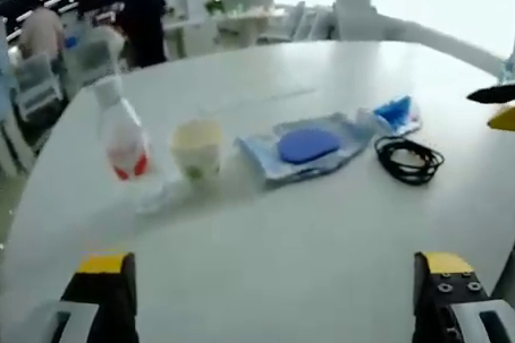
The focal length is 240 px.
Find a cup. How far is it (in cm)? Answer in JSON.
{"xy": [199, 148], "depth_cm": 25.8}
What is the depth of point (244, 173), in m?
0.34
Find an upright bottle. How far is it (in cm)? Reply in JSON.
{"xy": [121, 131], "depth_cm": 21.1}
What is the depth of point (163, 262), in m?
0.22
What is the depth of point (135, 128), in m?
0.22
